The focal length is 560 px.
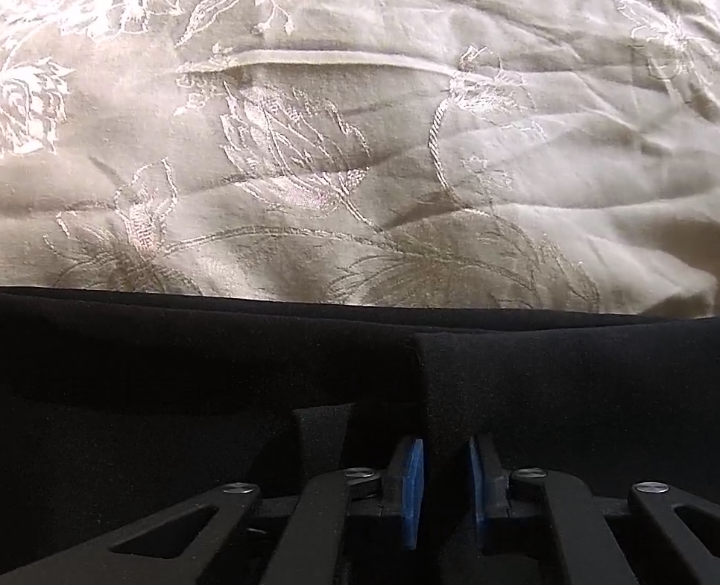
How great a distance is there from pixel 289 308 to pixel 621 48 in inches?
8.21

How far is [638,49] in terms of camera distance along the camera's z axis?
237 mm

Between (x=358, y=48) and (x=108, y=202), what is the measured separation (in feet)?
0.380

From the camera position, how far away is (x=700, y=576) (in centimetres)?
5.6

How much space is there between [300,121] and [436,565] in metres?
0.159

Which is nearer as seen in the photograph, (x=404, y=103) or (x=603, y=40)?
(x=404, y=103)

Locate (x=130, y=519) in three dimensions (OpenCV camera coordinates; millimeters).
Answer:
(-69, 63, 142)

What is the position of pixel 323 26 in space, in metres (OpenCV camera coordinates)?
(-0.019, -0.114, 0.219)

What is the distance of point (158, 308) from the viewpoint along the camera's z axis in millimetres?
157

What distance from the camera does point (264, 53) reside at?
0.212 m

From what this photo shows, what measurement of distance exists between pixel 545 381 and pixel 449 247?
0.062m

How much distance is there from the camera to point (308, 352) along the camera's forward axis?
155 millimetres

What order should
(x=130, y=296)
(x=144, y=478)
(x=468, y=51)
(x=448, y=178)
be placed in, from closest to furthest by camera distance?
(x=144, y=478), (x=130, y=296), (x=448, y=178), (x=468, y=51)

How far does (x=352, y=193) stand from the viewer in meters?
0.195

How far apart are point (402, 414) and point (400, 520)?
59 mm

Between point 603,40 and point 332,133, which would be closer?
point 332,133

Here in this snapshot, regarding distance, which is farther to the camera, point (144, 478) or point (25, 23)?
point (25, 23)

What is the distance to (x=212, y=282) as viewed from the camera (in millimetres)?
178

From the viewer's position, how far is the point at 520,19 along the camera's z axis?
23.4 cm

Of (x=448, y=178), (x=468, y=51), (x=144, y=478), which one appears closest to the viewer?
(x=144, y=478)

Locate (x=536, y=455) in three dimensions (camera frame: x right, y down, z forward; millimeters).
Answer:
(49, 46, 145)

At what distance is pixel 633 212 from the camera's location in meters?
0.208

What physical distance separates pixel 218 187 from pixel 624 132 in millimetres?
173
